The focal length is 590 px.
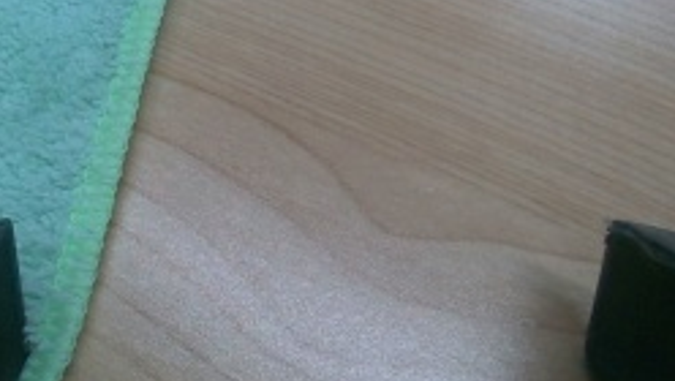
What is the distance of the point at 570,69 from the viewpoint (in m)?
0.131

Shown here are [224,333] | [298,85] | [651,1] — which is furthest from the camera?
[651,1]

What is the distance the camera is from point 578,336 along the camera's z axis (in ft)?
0.349

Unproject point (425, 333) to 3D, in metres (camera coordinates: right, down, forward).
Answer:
(0.015, 0.024, 0.103)

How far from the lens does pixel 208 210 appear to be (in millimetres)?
107

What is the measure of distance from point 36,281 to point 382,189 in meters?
0.063

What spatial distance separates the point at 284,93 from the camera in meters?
0.120

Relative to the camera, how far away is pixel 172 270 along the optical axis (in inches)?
3.98

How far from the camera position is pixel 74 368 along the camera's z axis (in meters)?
0.091

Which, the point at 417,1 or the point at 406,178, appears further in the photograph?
the point at 417,1

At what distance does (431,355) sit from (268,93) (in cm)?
5.9

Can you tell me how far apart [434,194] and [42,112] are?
7.3 cm

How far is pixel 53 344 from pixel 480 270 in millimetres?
75

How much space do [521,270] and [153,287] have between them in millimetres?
65

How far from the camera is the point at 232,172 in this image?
11.1cm

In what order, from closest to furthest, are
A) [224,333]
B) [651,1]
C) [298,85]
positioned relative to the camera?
[224,333] < [298,85] < [651,1]

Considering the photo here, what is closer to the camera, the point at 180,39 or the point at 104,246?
the point at 104,246

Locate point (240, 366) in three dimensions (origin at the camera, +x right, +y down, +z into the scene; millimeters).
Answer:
(-16, 29, 96)

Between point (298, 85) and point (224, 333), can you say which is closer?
point (224, 333)

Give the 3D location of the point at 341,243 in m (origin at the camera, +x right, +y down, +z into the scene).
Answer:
(0.000, 0.010, 0.108)

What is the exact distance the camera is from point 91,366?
0.092 metres

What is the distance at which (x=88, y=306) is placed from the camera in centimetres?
9.6

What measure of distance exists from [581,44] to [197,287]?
0.313ft
